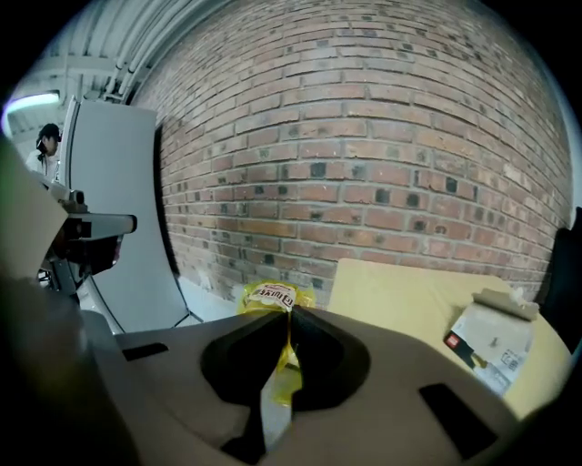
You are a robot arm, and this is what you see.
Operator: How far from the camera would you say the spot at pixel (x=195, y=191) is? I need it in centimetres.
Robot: about 55.1 centimetres
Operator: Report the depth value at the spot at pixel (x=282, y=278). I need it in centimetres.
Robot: about 50.2 centimetres
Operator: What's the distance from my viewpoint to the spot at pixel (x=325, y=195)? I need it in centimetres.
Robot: about 36.4 centimetres
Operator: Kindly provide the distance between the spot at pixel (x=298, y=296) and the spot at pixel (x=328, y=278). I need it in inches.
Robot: about 13.6 inches
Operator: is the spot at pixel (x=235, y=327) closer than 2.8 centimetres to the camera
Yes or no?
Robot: no
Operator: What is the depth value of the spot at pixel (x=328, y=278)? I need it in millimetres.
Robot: about 433 millimetres
